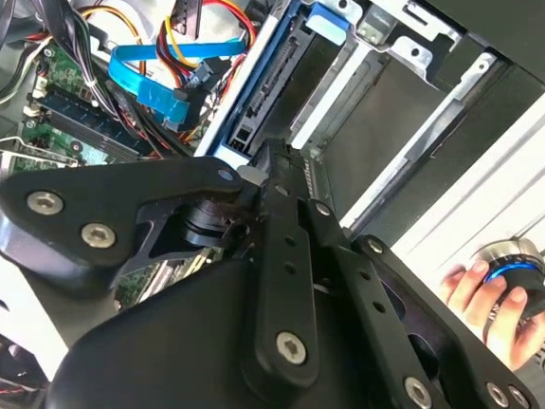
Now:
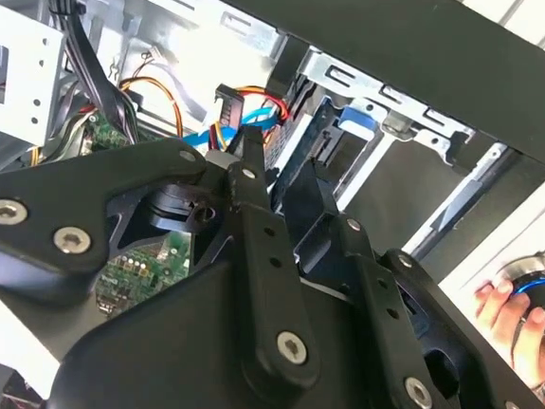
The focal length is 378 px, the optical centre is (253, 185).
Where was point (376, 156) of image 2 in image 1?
[349, 70]
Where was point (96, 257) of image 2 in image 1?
on the gripper
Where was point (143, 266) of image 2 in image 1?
hidden
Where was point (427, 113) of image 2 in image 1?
[408, 7]
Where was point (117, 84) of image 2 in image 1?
[70, 3]
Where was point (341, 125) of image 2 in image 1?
[310, 23]
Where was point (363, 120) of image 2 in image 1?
[335, 21]
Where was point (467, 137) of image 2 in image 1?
[452, 43]
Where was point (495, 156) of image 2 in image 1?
[482, 69]
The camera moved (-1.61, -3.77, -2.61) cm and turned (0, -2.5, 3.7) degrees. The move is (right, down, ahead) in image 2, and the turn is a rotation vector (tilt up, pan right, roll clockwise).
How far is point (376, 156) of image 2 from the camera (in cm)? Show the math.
Match in image 1: (349, 70)
Lens distortion: small
With the camera's turn undone = (349, 70) rotated by (0, 2.5, -3.7) degrees = (359, 62)
Shift in y = 62 - 156 = -94 px
Pixels from centre = 62 - 185 = -123 px
Depth = (focal length × move down - pixels from centre × move ahead) / shift = (378 × (-3.77) - (-123) × (-2.61)) / (-94) = (-1425.06 - 321.03) / (-94) = -1746.09 / (-94) = 18.6 cm
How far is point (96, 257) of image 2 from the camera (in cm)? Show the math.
Match in image 1: it moves with the camera, so can't triangulate
Depth ≈ 6.6 cm
